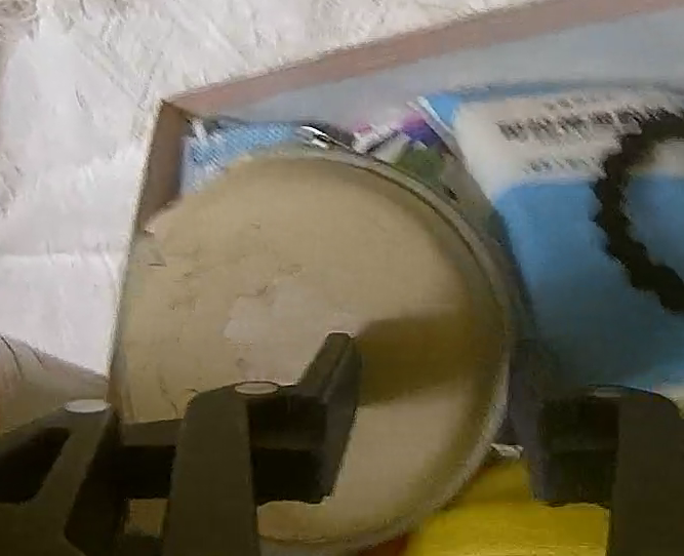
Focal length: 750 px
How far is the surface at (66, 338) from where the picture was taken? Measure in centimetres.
36.3 cm
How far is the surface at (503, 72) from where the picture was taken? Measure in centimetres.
23.3 cm
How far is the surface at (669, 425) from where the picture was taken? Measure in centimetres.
8.4 cm
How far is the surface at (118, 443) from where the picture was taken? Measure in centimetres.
9.0 cm
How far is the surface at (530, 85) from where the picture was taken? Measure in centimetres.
22.4 cm
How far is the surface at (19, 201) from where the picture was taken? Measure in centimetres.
41.3 cm
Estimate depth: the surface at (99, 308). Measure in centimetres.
35.6 cm
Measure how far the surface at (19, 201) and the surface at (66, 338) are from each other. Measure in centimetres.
10.0 cm
